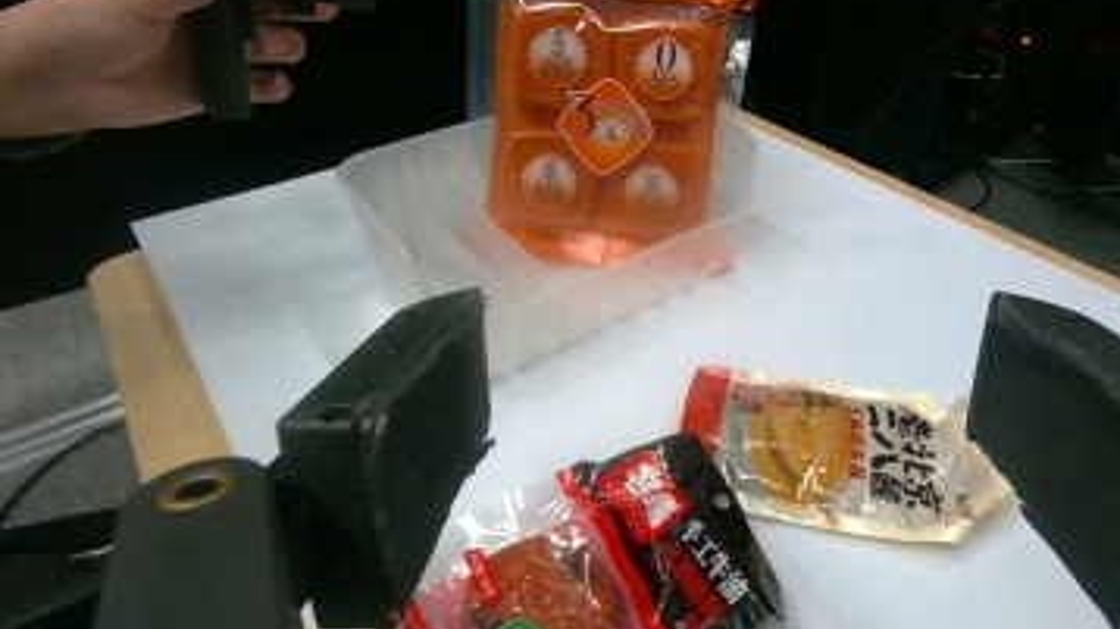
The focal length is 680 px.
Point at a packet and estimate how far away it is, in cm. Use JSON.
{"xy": [846, 458], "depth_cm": 32.6}
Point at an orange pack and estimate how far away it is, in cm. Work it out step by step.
Position in the image: (621, 4)
Opposite edges: (473, 97), (733, 97)
Span in pixels = 733 - 473 = 260 px
Physical span ≈ 17.1 cm
Depth = focal length * physical span / span in pixels = 680 * 17.1 / 260 = 44.7 cm
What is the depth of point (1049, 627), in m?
0.279
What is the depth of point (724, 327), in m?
0.428
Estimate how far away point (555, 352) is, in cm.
40.6
